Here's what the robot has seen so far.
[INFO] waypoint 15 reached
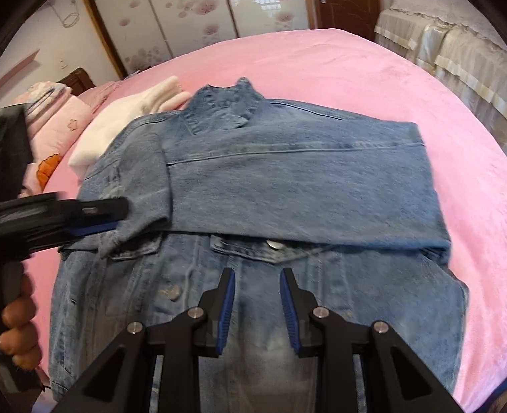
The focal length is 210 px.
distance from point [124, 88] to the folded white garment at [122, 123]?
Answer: 104 centimeters.
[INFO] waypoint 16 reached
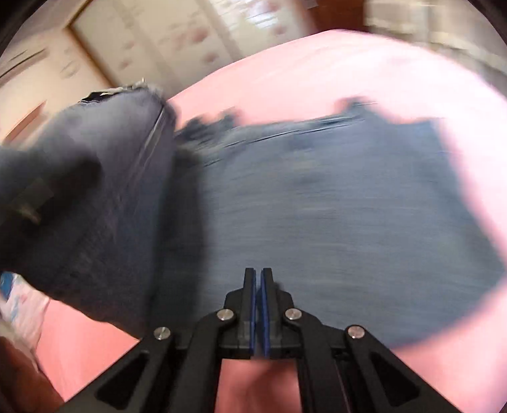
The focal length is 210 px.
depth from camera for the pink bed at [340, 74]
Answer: 35 centimeters.
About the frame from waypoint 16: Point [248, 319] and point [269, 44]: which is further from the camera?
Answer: Point [269, 44].
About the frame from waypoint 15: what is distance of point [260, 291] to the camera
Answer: 16 centimeters.
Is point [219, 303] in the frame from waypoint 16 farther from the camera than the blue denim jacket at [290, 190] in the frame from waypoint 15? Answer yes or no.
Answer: No.
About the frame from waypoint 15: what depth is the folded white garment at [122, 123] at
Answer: 36 centimeters.
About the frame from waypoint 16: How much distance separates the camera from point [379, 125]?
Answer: 19 centimeters.
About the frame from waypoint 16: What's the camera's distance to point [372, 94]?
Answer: 25 centimeters.
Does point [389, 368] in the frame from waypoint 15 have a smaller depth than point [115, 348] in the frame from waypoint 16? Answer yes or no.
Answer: Yes.
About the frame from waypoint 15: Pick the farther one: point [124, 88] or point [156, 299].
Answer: Point [124, 88].
